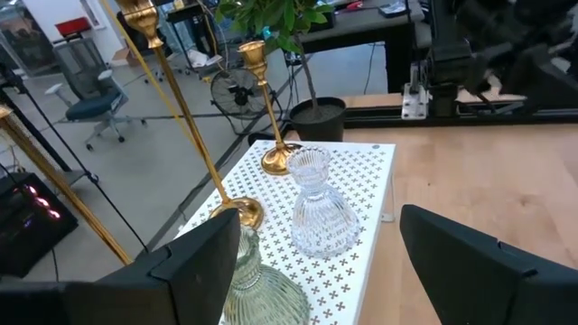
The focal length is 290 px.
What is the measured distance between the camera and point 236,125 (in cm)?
286.1

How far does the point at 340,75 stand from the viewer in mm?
3114

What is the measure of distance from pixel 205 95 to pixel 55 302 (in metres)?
3.919

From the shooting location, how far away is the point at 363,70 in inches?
120.78

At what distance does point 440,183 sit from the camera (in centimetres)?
49.5

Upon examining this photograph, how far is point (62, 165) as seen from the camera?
258.4 centimetres

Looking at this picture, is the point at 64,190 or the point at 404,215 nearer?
the point at 404,215

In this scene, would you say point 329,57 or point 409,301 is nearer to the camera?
point 409,301

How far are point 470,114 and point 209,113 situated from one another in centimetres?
293.8

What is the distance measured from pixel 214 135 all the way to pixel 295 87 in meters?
1.019

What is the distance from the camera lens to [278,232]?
30.6 centimetres

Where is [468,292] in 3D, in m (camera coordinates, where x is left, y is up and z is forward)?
(-0.044, -0.031, 0.071)

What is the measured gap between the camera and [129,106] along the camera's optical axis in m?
4.037

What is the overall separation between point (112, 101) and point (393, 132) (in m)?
3.288

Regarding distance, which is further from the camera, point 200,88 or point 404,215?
point 200,88

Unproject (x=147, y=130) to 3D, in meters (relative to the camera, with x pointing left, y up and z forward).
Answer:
(1.606, 0.392, 3.249)

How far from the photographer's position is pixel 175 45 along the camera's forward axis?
4.611 m
